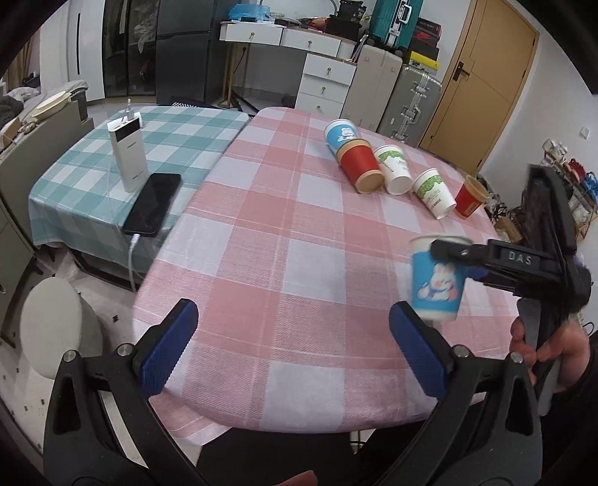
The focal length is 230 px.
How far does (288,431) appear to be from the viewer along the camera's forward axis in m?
0.157

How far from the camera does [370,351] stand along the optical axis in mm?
215

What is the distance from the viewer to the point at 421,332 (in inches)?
3.13

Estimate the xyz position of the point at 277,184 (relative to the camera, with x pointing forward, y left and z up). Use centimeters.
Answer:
(36.0, 2.5, 8.5)

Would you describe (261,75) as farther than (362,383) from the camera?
Yes

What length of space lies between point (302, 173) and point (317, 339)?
27.8 cm

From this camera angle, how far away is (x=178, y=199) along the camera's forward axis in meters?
0.416

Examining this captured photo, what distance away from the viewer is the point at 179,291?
217 millimetres

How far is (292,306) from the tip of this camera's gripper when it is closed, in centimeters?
11.1

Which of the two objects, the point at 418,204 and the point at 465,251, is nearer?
the point at 465,251

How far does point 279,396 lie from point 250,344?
0.058m

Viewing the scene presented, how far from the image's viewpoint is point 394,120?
57.72 inches

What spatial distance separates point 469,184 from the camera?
385 millimetres

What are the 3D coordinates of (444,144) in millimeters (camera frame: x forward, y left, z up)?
(2021, -1691, 1038)

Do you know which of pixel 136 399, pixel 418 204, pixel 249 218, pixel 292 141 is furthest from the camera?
pixel 292 141

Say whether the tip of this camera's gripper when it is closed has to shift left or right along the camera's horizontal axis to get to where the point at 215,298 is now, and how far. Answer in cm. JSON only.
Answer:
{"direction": "left", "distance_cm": 8.0}

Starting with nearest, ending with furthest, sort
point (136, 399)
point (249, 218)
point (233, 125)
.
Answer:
point (136, 399) < point (249, 218) < point (233, 125)

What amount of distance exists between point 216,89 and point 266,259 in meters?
1.947

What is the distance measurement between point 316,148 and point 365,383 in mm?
436

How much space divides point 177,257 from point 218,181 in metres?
0.149

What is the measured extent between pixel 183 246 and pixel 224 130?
1.693ft

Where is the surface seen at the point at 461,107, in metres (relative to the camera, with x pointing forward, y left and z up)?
(1.651, -1.771, 1.369)

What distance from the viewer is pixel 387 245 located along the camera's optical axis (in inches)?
12.69

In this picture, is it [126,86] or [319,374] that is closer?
[319,374]

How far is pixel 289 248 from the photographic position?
283mm

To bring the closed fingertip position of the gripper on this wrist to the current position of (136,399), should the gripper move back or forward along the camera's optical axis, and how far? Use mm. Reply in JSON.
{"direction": "back", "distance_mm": 89}

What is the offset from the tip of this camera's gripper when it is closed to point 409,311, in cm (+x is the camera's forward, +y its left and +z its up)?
(-3.5, -5.5, -0.1)
